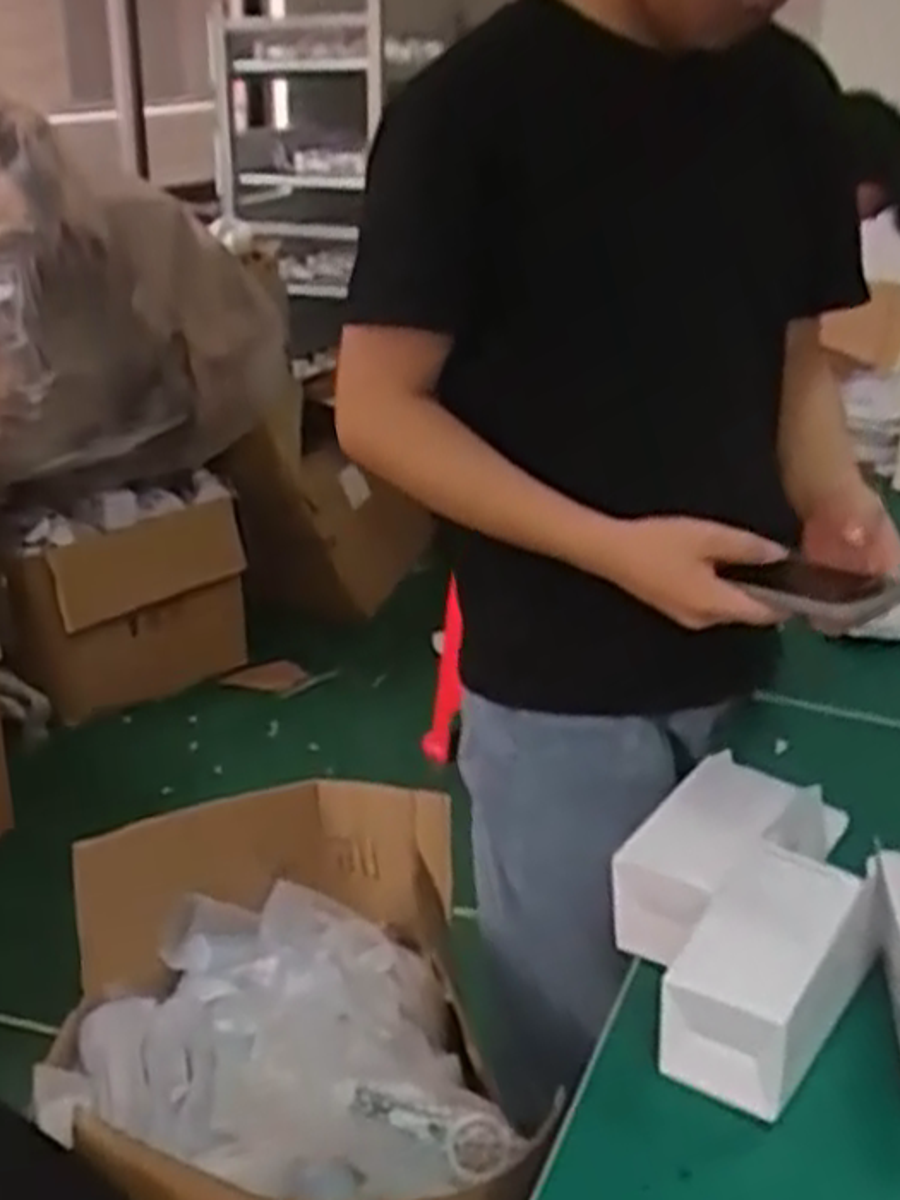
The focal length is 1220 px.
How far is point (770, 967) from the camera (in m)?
0.744
